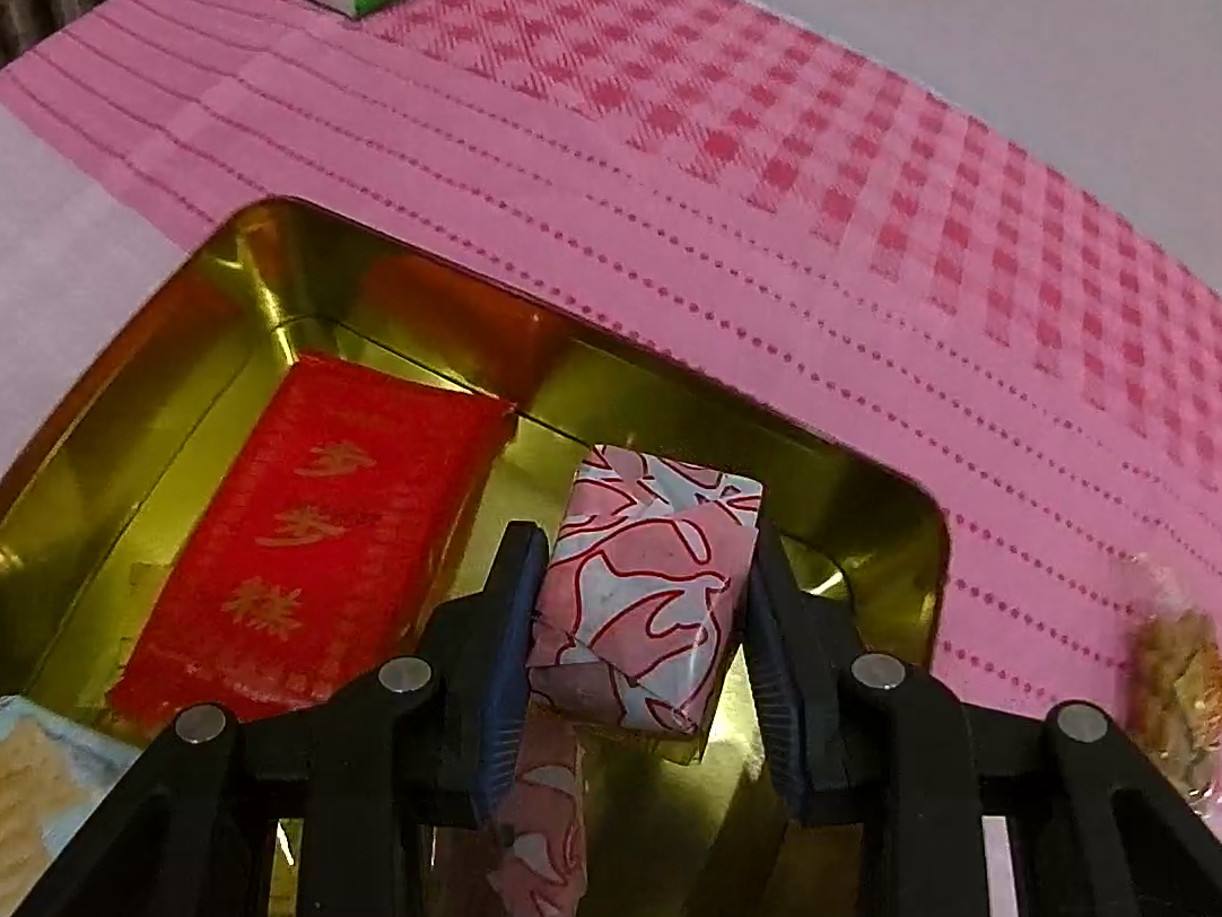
Give me the direct distance from the pink-and-white snack at (634, 623) to the red packet at (302, 577). Measure in cm. No need to be exact. Just the number.
7
For my lab report, what is the width of the pink-and-white snack at (634, 623), in cm? No need to be exact. Just the number.
3
Now determine: the pink-and-white snack at (634, 623) or the red packet at (302, 577), which is farther from the camera?
red packet
